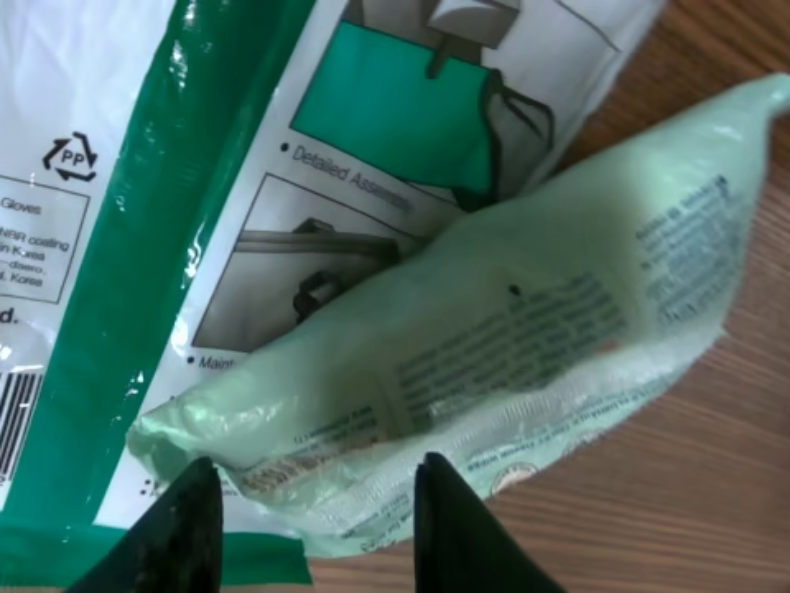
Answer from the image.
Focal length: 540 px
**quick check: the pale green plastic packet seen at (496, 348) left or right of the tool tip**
My answer: right.

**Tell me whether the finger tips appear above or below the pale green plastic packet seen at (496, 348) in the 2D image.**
In the 2D image, the finger tips are below the pale green plastic packet seen at (496, 348).

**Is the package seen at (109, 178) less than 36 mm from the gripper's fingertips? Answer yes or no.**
no

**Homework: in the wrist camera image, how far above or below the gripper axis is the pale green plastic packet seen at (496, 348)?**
Moving 25 mm up aligns it.

